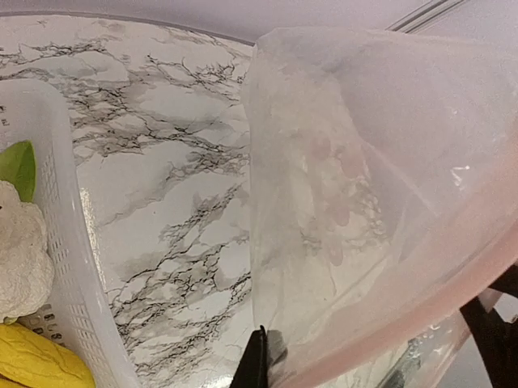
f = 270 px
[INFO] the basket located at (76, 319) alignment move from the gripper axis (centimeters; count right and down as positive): (-15, 7)
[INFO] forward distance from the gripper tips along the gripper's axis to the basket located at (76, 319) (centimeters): 5
